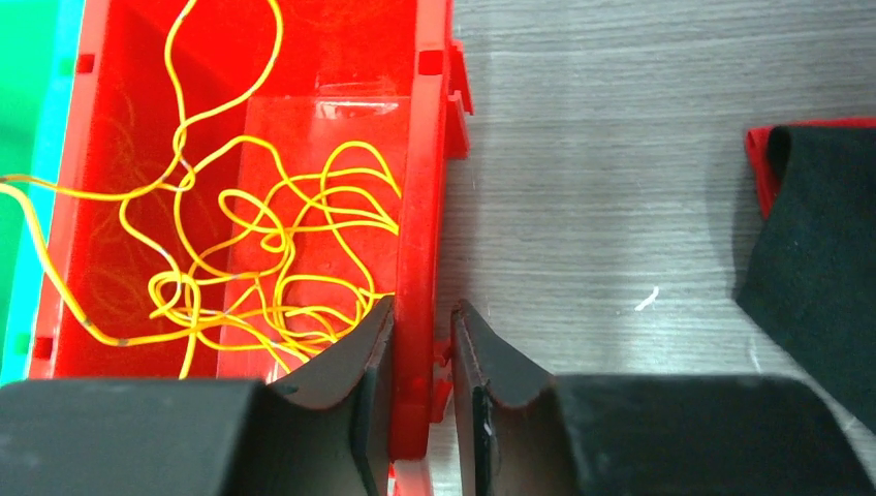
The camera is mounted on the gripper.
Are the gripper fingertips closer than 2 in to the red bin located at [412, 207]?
yes
